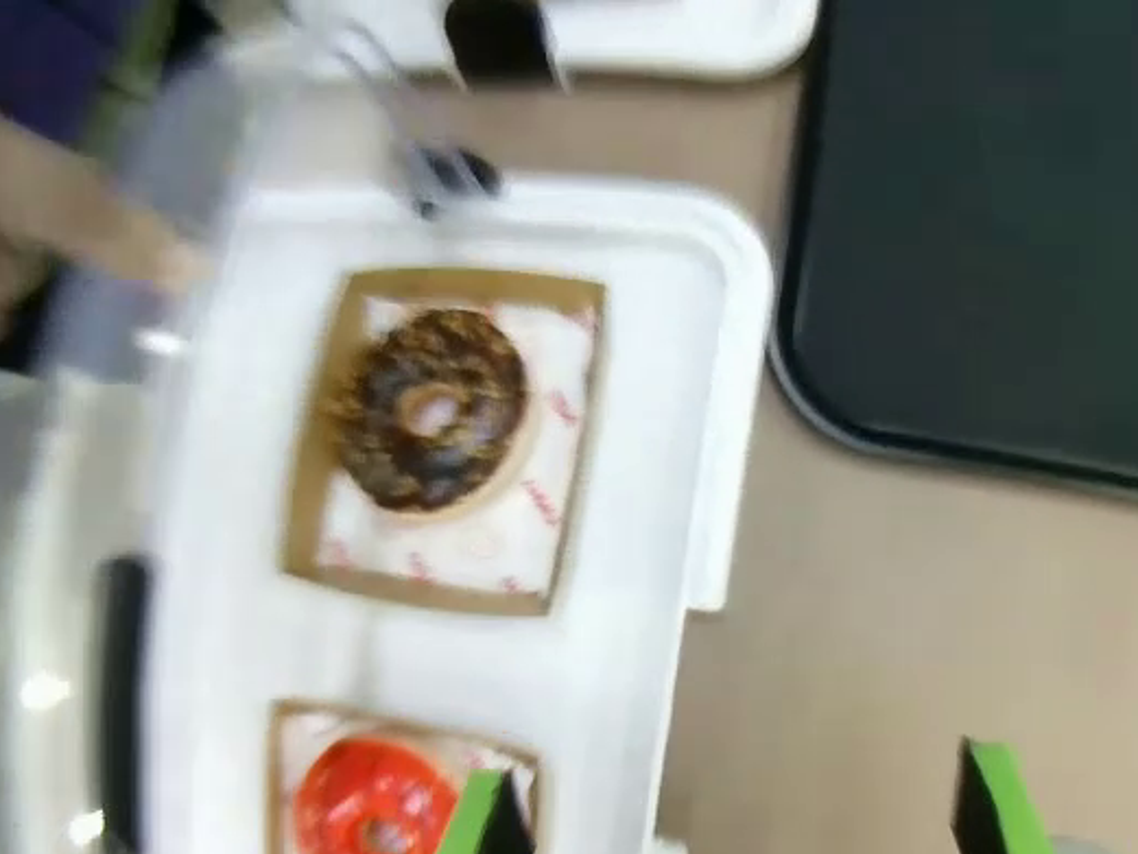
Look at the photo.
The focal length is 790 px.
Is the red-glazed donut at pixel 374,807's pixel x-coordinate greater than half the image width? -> No.
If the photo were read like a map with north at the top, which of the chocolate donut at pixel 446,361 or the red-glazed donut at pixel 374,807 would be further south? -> The red-glazed donut.
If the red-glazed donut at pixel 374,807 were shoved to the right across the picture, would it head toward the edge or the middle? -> The middle.
